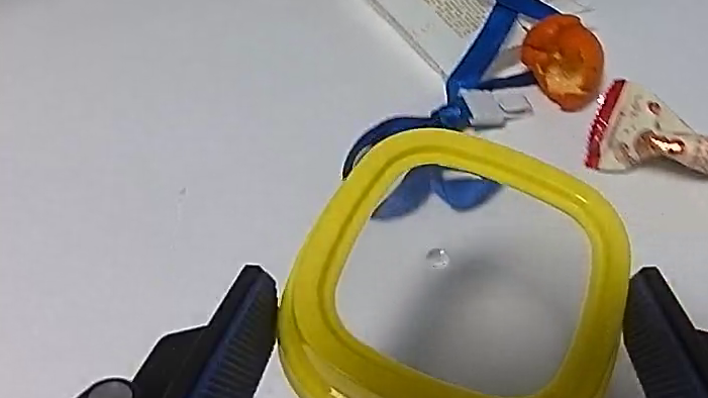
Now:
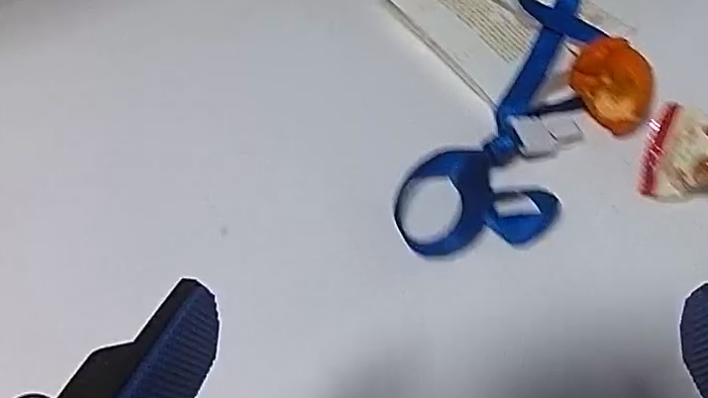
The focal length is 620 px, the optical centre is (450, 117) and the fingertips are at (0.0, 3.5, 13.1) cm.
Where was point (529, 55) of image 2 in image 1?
[482, 30]
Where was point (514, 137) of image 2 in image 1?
[463, 108]
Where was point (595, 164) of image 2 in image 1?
[542, 135]
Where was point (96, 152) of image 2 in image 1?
[67, 121]
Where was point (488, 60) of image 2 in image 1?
[443, 35]
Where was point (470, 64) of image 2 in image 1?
[426, 39]
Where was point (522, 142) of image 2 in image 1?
[471, 113]
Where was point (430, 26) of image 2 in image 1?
[391, 3]
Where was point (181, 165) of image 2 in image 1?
[146, 134]
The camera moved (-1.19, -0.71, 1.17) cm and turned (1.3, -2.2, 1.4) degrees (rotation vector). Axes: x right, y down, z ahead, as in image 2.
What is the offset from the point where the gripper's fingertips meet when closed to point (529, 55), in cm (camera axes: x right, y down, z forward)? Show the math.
In image 1: (482, 30)
Lens distortion: small
Without the rotation = (482, 30) rotated by (-1.3, 2.2, -1.4) degrees = (504, 43)
Disparity in x = 504 - 529 = -25 px
Pixels from centre = 504 - 450 = 54 px
Depth = (focal length * move right - pixels from centre * move ahead) / disparity = (620 * (-1.19) - 54 * 1.17) / (-25) = (-737.8 - 63.18) / (-25) = -800.98 / (-25) = 32.0 cm
Right of the camera = (x - centre x) * depth / focal length = (529 - 450) * 32.0 / 620 = 4.1 cm
Down from the camera = (y - centre y) * depth / focal length = (55 - 117) * 32.0 / 620 = -3.2 cm
From the fingertips = (right, down, depth) - fingertips = (4.1, -3.2, 32.0) - (0.0, 3.5, 13.1) = (4.1, -6.7, 18.9) cm
Between the fingers? no
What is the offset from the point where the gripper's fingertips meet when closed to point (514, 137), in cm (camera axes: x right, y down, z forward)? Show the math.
In image 1: (463, 108)
Lens distortion: small
Without the rotation = (463, 108) rotated by (-1.3, 2.2, -1.4) degrees = (487, 121)
Disparity in x = 487 - 514 = -27 px
Pixels from centre = 487 - 450 = 37 px
Depth = (focal length * move right - pixels from centre * move ahead) / disparity = (620 * (-1.19) - 37 * 1.17) / (-27) = (-737.8 - 43.29) / (-27) = -781.09 / (-27) = 28.9 cm
Right of the camera = (x - centre x) * depth / focal length = (514 - 450) * 28.9 / 620 = 3.0 cm
Down from the camera = (y - centre y) * depth / focal length = (137 - 117) * 28.9 / 620 = 0.9 cm
From the fingertips = (right, down, depth) - fingertips = (3.0, 0.9, 28.9) - (0.0, 3.5, 13.1) = (3.0, -2.6, 15.8) cm
Between the fingers? no
